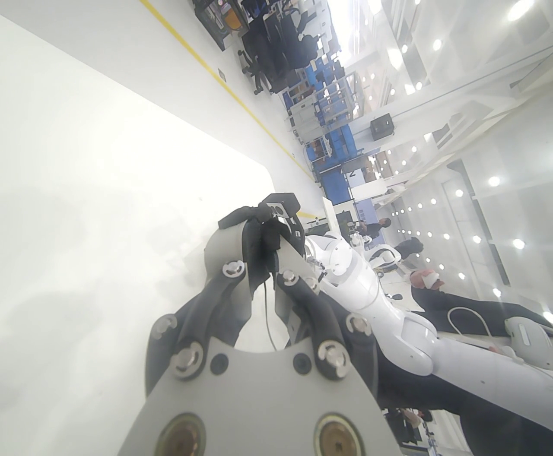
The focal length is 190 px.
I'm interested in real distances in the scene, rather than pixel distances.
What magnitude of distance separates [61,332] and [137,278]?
83 millimetres

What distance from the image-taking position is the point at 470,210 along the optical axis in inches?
264.28

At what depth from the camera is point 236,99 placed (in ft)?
8.222

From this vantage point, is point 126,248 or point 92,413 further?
point 126,248

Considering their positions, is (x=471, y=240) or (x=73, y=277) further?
(x=471, y=240)

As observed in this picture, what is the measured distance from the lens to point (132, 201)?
0.911 ft

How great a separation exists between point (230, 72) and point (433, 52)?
23.660 feet

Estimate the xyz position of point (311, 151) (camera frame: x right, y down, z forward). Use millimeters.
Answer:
(1523, -2534, 6465)

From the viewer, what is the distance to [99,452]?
0.585 ft

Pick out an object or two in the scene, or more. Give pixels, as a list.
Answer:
- thin black zip tie strand (266, 315)

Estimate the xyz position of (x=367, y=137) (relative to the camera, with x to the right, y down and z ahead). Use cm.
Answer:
(332.0, -293.0, 632.6)

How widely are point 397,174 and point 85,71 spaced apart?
356.13 inches

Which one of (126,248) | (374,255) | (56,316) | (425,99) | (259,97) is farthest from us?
(425,99)

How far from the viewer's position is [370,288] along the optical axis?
42.7cm

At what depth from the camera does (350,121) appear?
18.661 ft

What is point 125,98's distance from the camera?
31.6 cm

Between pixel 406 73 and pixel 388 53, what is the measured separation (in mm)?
843

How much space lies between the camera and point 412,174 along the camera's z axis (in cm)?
700.3
